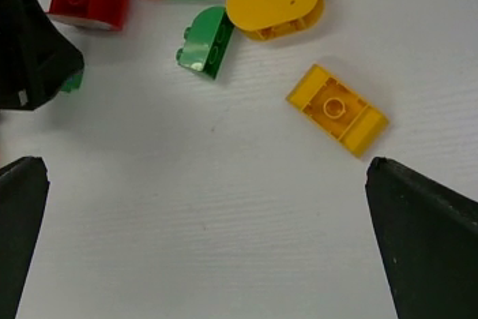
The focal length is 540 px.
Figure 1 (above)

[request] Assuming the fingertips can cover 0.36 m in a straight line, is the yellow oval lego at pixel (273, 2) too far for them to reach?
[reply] no
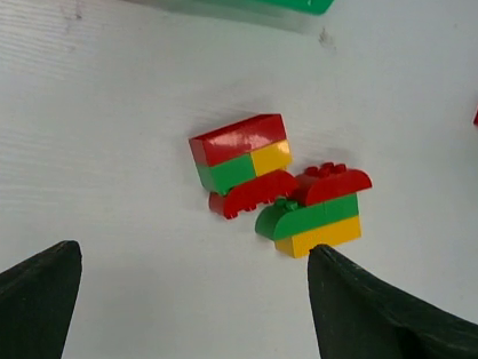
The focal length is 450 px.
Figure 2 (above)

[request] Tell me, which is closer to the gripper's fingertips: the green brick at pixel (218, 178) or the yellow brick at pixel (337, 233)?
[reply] green brick
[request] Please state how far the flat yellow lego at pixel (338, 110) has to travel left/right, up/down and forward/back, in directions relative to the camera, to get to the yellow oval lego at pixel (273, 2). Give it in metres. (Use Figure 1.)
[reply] left: 0.042; up: 0.071; forward: 0.004
